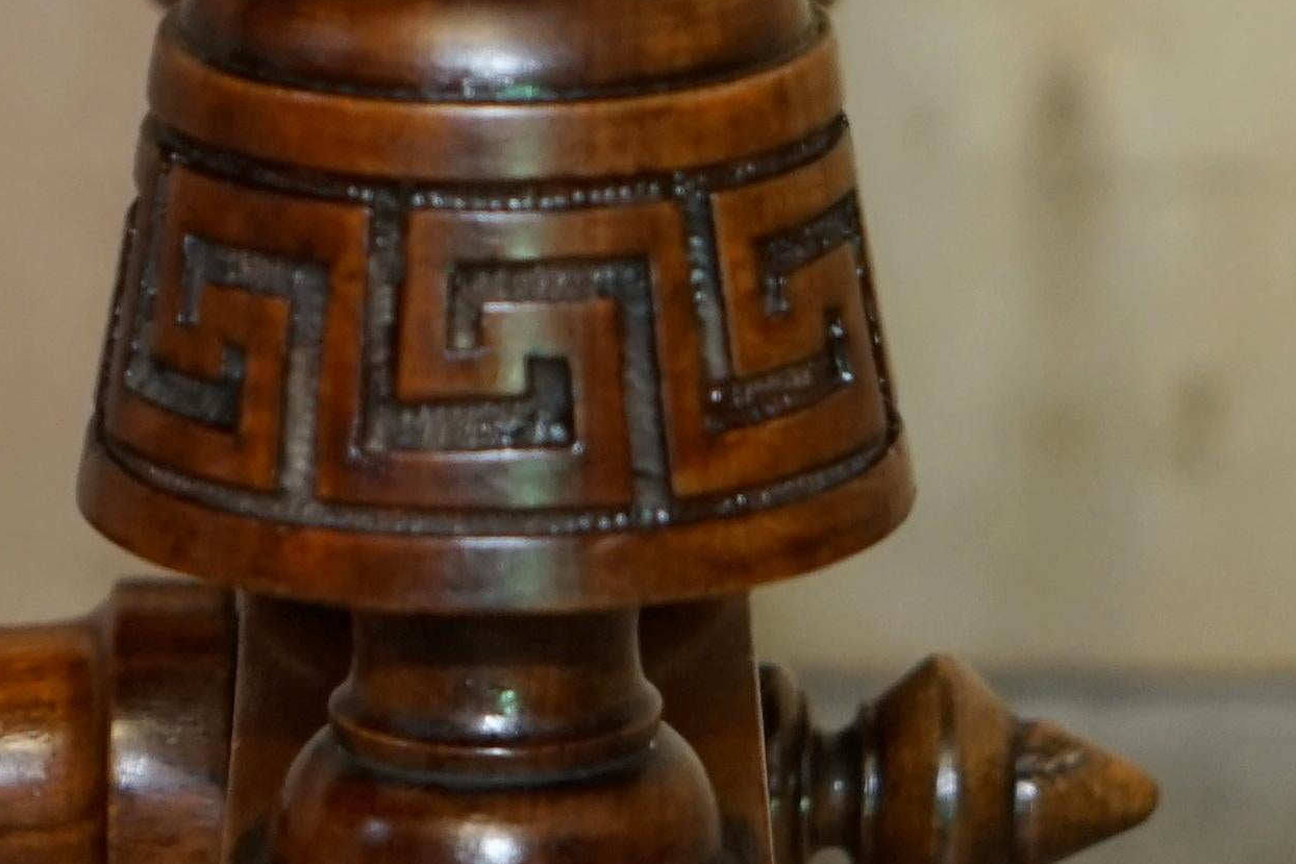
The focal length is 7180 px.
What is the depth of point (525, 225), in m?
0.749
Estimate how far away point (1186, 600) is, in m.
1.263
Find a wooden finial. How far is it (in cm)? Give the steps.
Position in the image: (939, 788)
Edge pixels: (768, 770), (1152, 810)
Size in pixels = √((1152 − 768)² + (810 − 770)²) = 386 px
Actual size ≈ 4.5 cm
Depth = focal length × actual size / size in pixels = 7180 × 4.5 / 386 = 83.7 cm
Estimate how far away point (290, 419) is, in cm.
75.5
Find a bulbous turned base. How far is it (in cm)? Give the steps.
Position in the image: (495, 788)
Edge pixels: (278, 795), (712, 785)
Size in pixels = √((712 − 278)² + (795 − 785)²) = 434 px
Actual size ≈ 4.7 cm
Depth = focal length × actual size / size in pixels = 7180 × 4.7 / 434 = 77.8 cm
